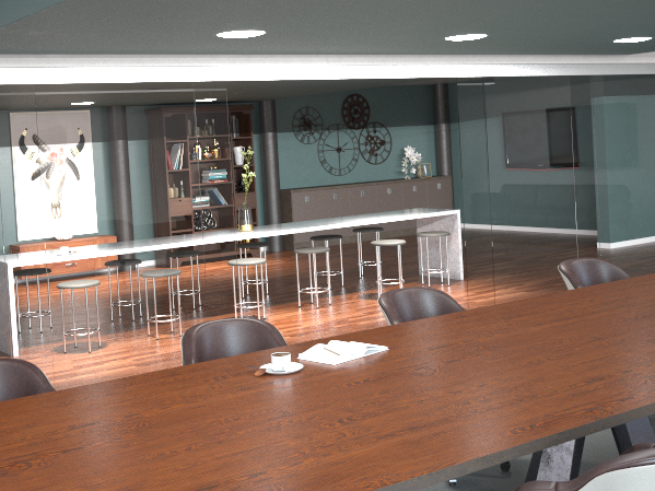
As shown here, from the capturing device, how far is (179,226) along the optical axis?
19.6 feet

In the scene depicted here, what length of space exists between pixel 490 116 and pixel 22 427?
5.46 meters

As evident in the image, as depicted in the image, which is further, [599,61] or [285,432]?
[599,61]

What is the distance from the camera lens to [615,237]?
8.48 meters

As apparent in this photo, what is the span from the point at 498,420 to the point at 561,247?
569cm

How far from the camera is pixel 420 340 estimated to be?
3.63 m

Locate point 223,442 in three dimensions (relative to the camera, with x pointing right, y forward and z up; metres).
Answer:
(-0.27, 2.51, -0.50)

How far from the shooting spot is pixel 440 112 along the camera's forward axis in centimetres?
1487

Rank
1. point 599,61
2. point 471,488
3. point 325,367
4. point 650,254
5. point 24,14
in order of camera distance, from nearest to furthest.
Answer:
point 325,367
point 24,14
point 471,488
point 599,61
point 650,254

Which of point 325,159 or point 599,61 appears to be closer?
point 599,61

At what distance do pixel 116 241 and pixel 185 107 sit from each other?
94 centimetres

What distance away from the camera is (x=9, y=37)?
14.5ft

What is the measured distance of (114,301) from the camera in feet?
18.8

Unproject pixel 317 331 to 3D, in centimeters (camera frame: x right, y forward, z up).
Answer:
(-8, 751, -66)

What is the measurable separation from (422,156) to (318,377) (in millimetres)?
12046

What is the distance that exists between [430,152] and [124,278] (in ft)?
32.3

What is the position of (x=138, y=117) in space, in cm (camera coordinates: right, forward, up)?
(-114, 576, 77)

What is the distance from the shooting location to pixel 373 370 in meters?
3.21

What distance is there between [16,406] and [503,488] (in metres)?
2.08

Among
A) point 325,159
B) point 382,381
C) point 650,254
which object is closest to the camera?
point 382,381

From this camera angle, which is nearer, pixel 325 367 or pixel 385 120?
pixel 325 367

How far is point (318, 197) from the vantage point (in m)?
13.3

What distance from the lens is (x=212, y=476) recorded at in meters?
2.26
